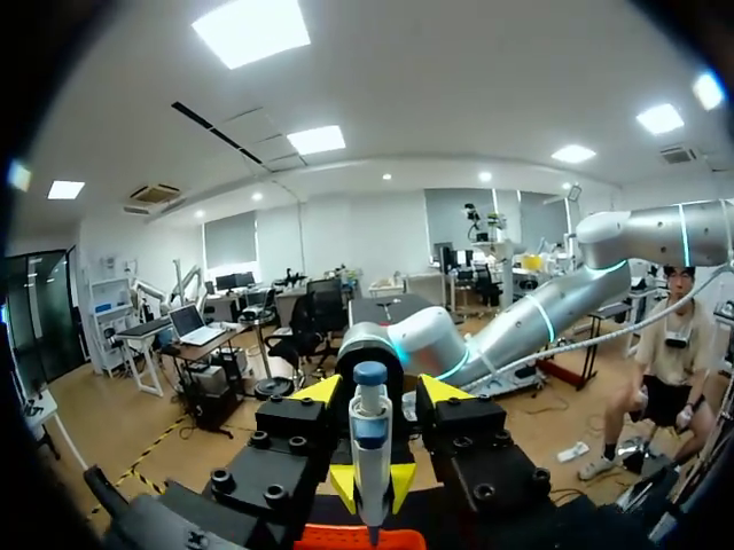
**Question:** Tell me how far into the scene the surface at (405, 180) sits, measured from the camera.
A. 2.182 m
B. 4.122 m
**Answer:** B

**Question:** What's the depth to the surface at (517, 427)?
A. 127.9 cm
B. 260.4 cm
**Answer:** A

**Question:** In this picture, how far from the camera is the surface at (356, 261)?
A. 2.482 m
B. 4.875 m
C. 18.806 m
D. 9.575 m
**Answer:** B

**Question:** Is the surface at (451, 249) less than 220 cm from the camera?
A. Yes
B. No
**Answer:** B

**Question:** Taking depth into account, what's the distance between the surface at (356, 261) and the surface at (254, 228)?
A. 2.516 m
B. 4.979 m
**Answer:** A

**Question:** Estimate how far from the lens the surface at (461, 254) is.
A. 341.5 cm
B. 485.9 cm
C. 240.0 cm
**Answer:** B

